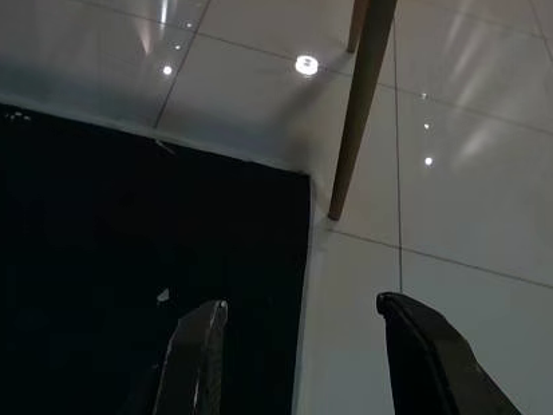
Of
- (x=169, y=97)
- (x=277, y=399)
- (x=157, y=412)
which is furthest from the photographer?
(x=169, y=97)

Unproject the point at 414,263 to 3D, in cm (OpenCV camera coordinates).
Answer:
(27.8, 11.3, 110.3)

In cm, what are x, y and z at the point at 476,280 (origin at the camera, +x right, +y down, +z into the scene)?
(40.4, 14.9, 111.0)

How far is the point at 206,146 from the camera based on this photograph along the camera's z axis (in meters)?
1.181

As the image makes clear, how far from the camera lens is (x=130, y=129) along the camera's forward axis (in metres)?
1.167

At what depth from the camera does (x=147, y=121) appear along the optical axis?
119.5cm

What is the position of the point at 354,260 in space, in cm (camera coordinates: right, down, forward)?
(15.3, 10.5, 107.6)

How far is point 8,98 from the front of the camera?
114.8 centimetres

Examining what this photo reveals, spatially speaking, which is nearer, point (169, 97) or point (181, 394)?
point (181, 394)

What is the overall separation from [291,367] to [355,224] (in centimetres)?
35.5

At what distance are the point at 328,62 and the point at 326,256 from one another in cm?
63.5

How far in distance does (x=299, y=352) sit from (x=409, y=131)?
2.226 ft

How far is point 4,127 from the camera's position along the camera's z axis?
108.6cm

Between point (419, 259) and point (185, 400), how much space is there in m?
1.084

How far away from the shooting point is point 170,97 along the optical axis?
126.2cm

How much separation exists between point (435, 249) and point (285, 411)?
1.589ft

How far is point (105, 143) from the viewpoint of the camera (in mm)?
1117

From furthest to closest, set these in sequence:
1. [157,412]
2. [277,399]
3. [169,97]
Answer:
[169,97] > [277,399] > [157,412]

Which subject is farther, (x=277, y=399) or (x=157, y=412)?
(x=277, y=399)

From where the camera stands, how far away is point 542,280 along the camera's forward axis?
1.149 m

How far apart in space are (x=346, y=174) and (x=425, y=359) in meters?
0.983

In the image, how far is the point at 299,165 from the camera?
120.6 centimetres

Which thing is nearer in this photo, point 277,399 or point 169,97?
point 277,399
